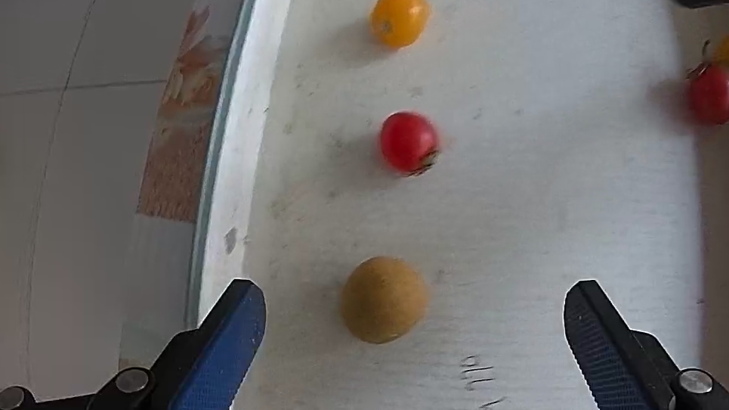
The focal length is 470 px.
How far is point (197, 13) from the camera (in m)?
0.20
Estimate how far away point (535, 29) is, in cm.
17.5
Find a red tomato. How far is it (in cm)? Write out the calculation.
Location: (407, 134)
Opposite edges: (409, 112), (409, 173)
Apparent span = 173 - 112 = 61 px
Actual span: about 2.0 cm
Distance = focal length * actual span / apparent span = 470 * 2.0 / 61 = 15.4 cm
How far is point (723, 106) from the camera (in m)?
0.15
